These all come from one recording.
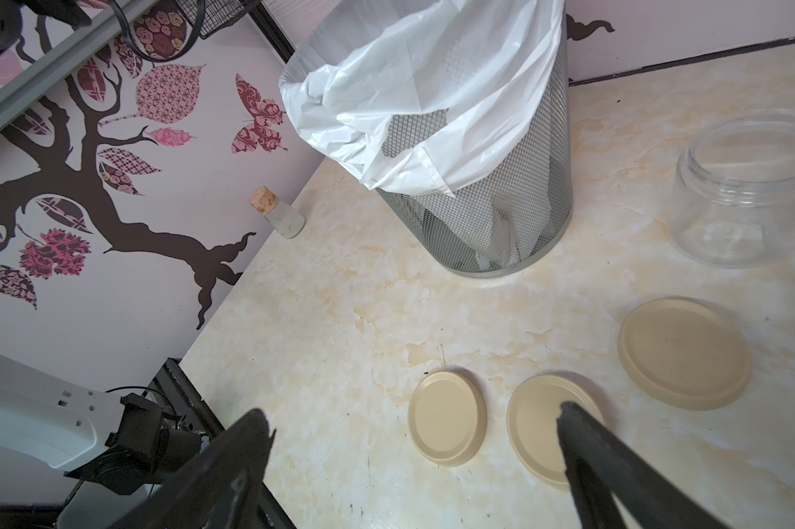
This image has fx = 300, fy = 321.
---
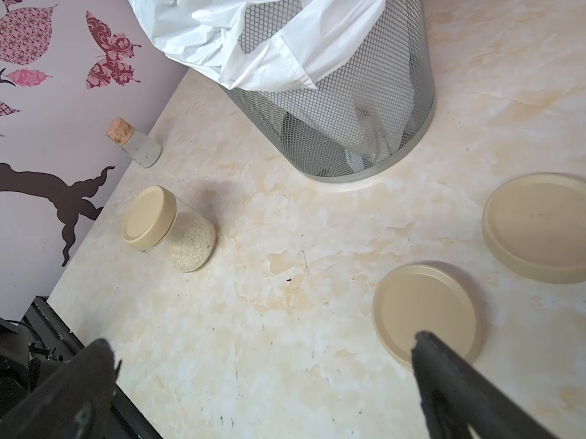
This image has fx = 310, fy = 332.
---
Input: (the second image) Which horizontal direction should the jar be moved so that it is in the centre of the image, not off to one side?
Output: right
